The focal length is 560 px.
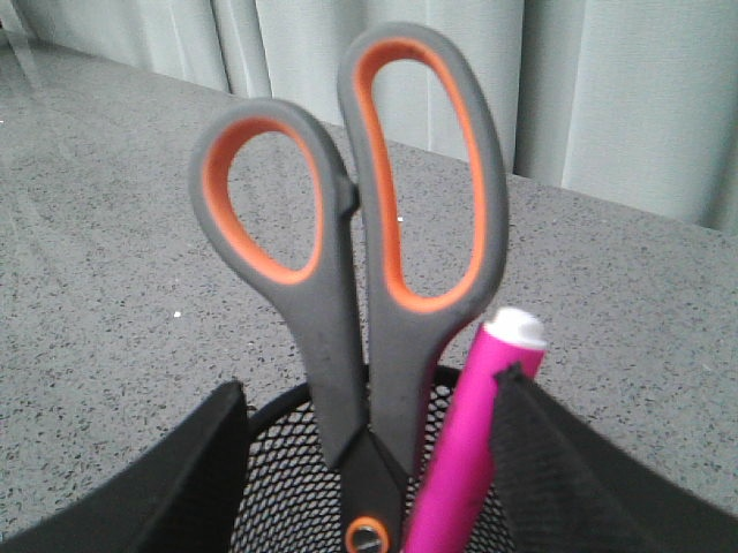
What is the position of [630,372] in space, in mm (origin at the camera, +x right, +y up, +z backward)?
(119, -50, -265)

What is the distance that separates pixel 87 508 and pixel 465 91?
0.326 ft

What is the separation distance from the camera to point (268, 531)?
14.2 cm

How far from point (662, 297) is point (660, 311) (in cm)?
1.3

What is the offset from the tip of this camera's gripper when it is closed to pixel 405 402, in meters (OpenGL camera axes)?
(0.006, 0.002, -0.005)

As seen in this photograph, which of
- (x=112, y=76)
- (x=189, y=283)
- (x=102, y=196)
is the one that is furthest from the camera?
(x=112, y=76)

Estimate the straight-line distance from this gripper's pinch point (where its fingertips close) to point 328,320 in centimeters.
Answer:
2.3

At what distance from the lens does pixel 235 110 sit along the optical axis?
0.12 m

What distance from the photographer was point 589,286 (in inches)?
12.51

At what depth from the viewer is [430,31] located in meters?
0.11

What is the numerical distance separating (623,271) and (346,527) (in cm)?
25.5

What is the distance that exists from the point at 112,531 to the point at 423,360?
69 millimetres

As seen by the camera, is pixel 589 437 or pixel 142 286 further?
pixel 142 286

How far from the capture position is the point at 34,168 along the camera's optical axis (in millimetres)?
491

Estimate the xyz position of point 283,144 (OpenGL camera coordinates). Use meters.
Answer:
(-0.081, 0.107, -0.505)

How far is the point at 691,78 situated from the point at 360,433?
1.009ft

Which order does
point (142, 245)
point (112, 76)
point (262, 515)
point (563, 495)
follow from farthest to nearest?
point (112, 76)
point (142, 245)
point (262, 515)
point (563, 495)

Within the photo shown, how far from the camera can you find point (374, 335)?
0.395 ft

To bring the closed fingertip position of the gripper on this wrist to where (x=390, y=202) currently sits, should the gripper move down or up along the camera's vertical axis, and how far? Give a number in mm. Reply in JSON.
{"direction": "up", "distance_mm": 45}

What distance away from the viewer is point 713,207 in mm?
368

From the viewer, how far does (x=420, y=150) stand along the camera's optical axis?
18.94 inches

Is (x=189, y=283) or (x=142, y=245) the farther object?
(x=142, y=245)

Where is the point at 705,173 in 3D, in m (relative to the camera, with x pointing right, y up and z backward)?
(0.207, 0.057, -0.355)

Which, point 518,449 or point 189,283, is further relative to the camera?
point 189,283

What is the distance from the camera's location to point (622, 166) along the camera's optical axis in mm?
374

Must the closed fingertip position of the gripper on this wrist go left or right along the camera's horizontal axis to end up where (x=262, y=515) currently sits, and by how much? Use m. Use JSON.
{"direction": "left", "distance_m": 0.028}

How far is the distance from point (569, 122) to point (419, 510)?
0.33 m
